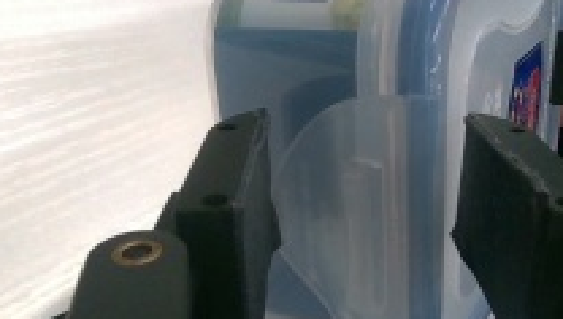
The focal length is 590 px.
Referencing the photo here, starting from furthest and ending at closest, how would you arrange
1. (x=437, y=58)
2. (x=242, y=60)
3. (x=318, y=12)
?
(x=242, y=60), (x=318, y=12), (x=437, y=58)

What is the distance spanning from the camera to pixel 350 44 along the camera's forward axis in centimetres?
12.1

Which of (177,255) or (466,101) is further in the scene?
(466,101)

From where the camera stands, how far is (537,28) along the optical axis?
6.74 inches

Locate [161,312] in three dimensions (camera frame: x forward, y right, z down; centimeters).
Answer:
(6.6, -1.3, 1.7)

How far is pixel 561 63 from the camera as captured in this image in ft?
0.562

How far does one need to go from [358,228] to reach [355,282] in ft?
0.054

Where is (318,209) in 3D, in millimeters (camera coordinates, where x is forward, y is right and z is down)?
(146, 9, 13)

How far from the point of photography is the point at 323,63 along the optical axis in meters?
0.129

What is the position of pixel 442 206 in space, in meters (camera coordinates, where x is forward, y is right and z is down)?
(0.120, 0.034, 0.010)

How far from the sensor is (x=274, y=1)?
0.143 metres

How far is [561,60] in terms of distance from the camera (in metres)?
0.171

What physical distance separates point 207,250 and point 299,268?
76 millimetres

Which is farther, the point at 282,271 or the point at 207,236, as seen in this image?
the point at 282,271

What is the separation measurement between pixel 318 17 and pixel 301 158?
0.115 ft

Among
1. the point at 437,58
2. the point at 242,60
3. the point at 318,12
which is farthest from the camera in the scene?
the point at 242,60

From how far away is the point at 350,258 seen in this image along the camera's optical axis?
0.142m

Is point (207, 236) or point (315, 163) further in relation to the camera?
point (315, 163)

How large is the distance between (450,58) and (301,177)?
0.050 metres

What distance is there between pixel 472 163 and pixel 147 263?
0.060 meters

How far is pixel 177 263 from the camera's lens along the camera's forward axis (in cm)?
7.5

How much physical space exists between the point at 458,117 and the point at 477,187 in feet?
0.102

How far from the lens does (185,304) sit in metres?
0.067
